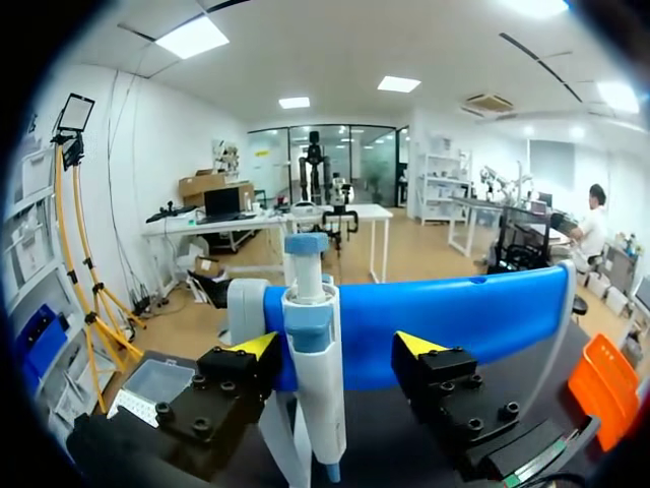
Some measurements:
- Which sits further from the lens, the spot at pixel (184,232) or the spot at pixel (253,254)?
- The spot at pixel (253,254) is further away.
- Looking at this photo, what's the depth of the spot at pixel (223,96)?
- The camera is 8.5 feet from the spot at pixel (223,96).
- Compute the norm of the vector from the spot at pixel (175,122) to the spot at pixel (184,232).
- Around 6.5 feet, point to point.
